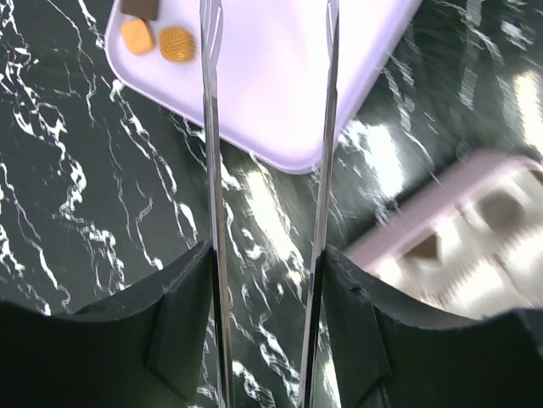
Query: What's the depth to pixel 260,90?
Result: 0.29 m.
Query: Measure pixel 262,15 to pixel 231,15, straight line.
Result: Around 0.03 m.
Query: Which sits closer to the camera, pixel 527,252 or pixel 120,153, in this frame?
Result: Pixel 527,252 sits closer.
Query: Pick the farther one: pixel 361,234 or pixel 262,15.
Result: I'd go with pixel 361,234.
